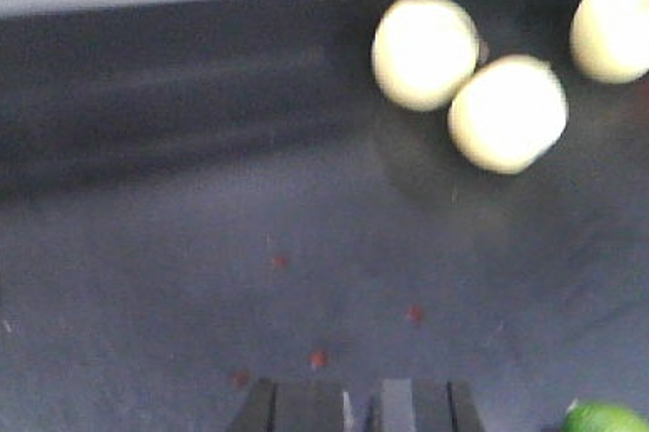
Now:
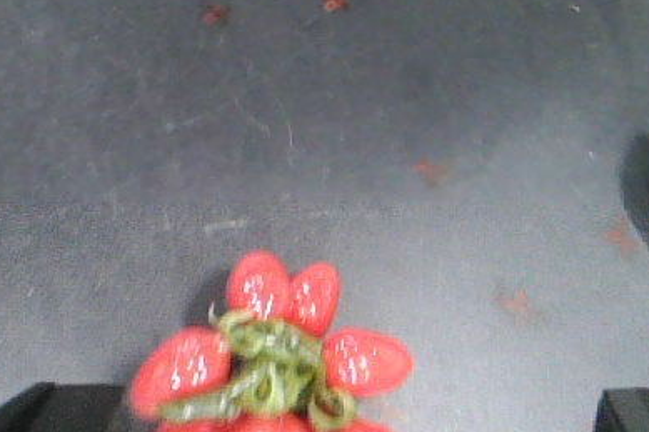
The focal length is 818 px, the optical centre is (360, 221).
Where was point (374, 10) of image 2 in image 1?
[346, 363]
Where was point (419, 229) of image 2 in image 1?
out of view
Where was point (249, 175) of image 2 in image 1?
out of view
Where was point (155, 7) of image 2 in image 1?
[200, 380]
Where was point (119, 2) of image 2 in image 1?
[176, 380]
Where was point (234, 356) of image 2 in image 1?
out of view
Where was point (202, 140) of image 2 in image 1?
out of view
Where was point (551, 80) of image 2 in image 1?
[474, 396]
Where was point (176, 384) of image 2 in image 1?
out of view
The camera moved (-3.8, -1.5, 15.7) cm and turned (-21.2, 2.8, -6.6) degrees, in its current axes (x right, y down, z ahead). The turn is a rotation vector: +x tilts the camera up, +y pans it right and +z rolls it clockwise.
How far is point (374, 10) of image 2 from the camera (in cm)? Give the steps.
In image 1: (346, 363)
Lens distortion: small
Without the rotation = (346, 363) rotated by (21.2, -2.8, 6.6) degrees = (307, 52)
Disparity in x = 307 - 374 = -67 px
Pixels from centre = 307 - 360 = -53 px
Depth = (focal length * move right - pixels from centre * move ahead) / disparity = (818 * (-3.8) - (-53) * 15.7) / (-67) = (-3108.4 - (-832.1)) / (-67) = -2276.3 / (-67) = 34.0 cm
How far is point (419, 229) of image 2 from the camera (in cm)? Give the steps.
In image 1: out of view, so can't triangulate
Depth ~ 30.4 cm
